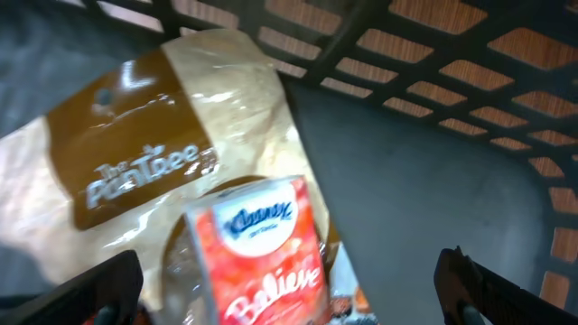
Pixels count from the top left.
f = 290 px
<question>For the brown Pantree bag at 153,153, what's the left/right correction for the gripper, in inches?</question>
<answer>left by 2.5</answer>
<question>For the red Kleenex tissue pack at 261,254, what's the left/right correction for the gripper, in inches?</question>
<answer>left by 0.4</answer>
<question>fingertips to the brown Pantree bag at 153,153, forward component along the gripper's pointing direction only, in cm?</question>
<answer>5.3</answer>
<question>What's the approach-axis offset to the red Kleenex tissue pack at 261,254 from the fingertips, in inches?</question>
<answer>0.7</answer>
